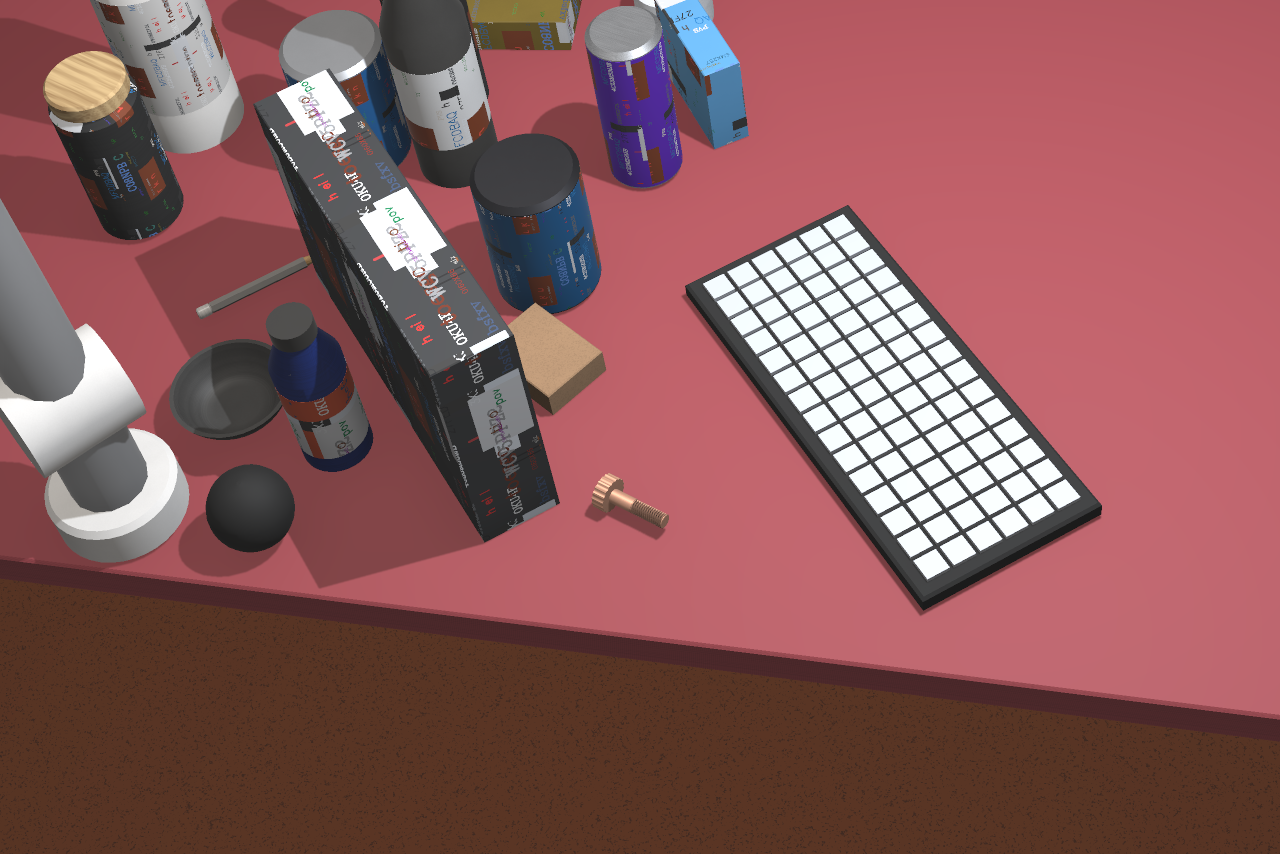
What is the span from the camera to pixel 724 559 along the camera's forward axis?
4.596ft

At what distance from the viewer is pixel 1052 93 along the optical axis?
1.60m

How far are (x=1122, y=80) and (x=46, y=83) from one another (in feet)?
2.49

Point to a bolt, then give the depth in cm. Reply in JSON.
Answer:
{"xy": [615, 496], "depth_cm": 142.0}

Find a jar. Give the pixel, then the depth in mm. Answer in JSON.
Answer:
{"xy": [113, 145], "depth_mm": 1547}

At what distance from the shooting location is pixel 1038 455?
139.7 centimetres

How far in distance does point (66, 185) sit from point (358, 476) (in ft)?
1.25

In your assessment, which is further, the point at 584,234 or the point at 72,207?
the point at 72,207

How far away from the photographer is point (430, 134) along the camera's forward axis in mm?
1578

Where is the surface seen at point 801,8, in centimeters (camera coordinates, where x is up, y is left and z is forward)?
(31.7, -12.2, 168.6)

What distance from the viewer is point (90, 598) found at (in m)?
2.38

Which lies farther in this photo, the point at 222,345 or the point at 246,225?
the point at 246,225

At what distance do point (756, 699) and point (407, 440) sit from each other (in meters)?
0.81

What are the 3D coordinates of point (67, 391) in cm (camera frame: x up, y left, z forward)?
(2.2, 34.8, 135.4)

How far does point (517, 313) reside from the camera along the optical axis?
60.73 inches

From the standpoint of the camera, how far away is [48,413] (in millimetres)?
1352

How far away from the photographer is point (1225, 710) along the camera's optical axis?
4.253 ft

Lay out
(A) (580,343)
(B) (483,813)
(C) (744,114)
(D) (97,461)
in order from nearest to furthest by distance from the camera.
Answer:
1. (D) (97,461)
2. (A) (580,343)
3. (C) (744,114)
4. (B) (483,813)

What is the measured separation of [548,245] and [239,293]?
0.803 ft
